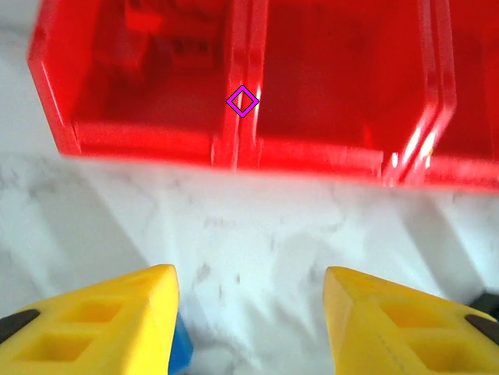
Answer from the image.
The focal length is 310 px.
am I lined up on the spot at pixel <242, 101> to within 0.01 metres no
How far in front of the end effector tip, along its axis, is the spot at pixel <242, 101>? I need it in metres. The spot at pixel <242, 101>: 0.115 metres.
